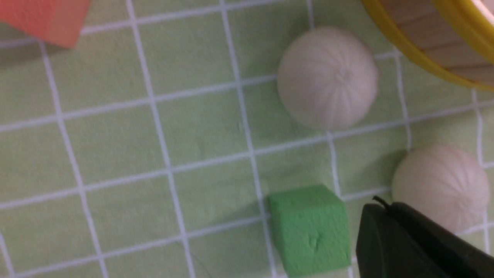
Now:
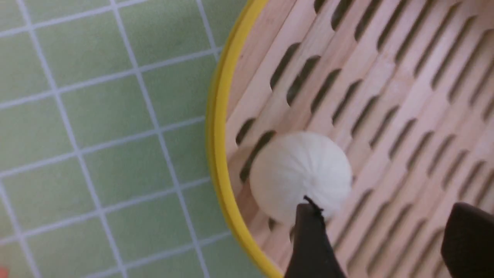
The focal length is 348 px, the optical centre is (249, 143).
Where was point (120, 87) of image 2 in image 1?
out of view
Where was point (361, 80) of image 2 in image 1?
out of view
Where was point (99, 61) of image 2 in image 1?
out of view
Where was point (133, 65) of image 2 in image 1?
out of view
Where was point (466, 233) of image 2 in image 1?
on the gripper
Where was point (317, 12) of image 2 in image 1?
out of view
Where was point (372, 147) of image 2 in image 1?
out of view
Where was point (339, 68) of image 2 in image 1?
out of view
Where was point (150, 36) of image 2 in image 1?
out of view
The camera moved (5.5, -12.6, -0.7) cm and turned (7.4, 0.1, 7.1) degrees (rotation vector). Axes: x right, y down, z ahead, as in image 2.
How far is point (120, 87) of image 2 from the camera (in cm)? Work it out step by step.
Same point in image 1: out of view, so can't triangulate
Depth: about 20.1 cm
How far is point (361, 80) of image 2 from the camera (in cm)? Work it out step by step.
Same point in image 1: out of view, so can't triangulate
Depth: about 18.8 cm
